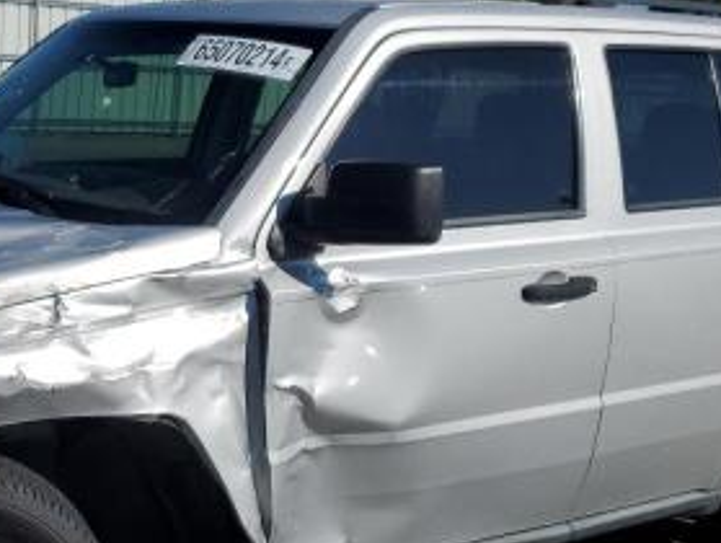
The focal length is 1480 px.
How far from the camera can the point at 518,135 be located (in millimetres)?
4334

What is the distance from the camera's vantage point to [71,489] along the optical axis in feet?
11.9

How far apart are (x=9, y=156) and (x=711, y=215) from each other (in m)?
2.20

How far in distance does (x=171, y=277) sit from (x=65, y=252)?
25 centimetres

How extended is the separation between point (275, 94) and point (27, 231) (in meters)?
0.81

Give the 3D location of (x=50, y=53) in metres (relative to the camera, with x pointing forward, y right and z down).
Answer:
(4.69, -0.99, -0.70)

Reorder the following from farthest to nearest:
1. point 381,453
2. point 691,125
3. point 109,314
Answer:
point 691,125, point 381,453, point 109,314

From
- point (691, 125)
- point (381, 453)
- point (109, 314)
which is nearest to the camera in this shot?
point (109, 314)

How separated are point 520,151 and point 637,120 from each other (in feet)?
1.72

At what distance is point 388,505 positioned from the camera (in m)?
3.96

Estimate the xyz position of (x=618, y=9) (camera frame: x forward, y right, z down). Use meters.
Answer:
(5.06, 0.84, -0.86)

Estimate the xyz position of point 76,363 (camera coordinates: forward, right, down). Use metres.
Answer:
(3.23, -0.63, 0.20)

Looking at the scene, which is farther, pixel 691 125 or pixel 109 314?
pixel 691 125

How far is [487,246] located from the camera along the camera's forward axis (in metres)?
4.13

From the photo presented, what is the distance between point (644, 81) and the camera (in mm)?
4756

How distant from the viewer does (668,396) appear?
471cm

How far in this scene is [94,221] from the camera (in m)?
3.65

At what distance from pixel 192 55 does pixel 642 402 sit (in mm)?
1725

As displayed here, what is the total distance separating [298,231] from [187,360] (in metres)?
0.46

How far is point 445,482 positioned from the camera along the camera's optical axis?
13.4 feet

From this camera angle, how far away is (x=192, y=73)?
4.18m

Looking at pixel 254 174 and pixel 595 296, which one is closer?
pixel 254 174
